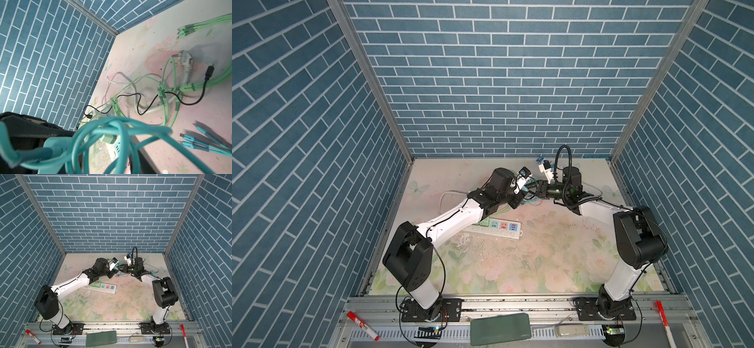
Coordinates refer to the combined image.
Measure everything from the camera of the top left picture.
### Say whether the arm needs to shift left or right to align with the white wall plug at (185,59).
right

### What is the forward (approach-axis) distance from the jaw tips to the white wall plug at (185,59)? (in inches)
6.0

